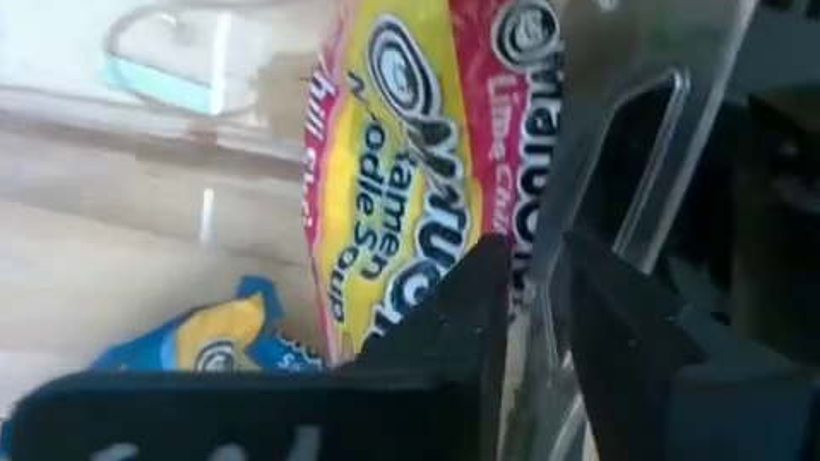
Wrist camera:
Is the green-and-pink noodle packet left or right of the robot hand?
=> left
How far vertically does the green-and-pink noodle packet sit from the gripper's forward line, in the gripper's own frame in metres? No need to be exact. Number only. Use signs: + is down.
=> -0.02
